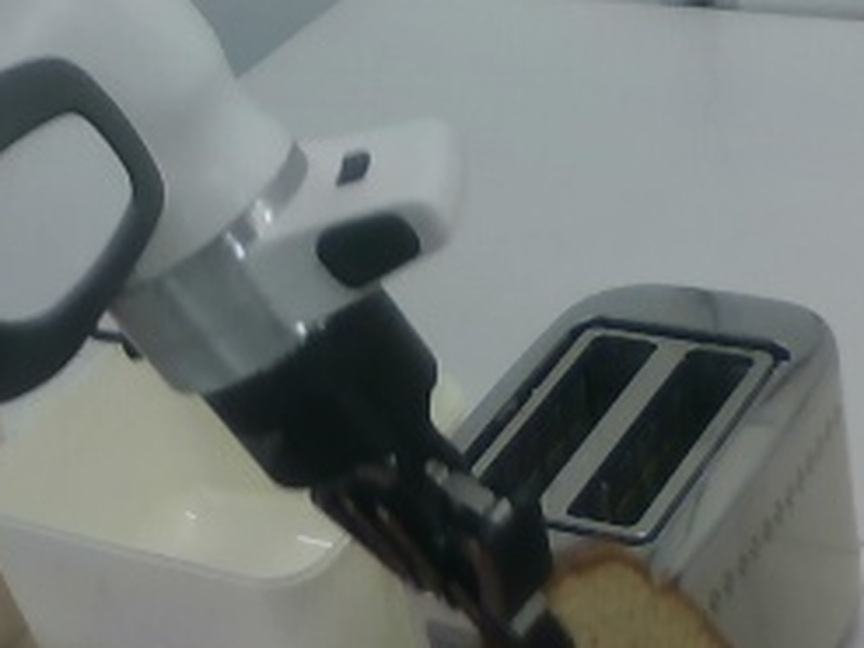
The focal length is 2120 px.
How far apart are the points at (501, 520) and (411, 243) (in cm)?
10.6
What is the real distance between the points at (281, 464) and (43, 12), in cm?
18.1
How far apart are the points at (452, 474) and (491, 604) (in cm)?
5.7
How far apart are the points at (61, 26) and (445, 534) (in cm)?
22.9
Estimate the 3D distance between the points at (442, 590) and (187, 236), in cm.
19.1
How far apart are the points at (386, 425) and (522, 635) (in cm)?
11.3
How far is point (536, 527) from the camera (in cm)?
73.7
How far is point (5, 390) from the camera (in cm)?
63.3
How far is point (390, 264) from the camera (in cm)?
69.0
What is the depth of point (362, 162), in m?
0.70
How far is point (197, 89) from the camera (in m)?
0.68
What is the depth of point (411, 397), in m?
0.73
